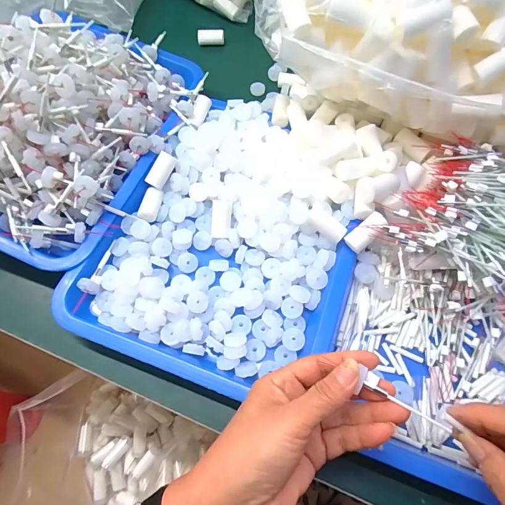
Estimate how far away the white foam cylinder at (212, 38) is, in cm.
55.9
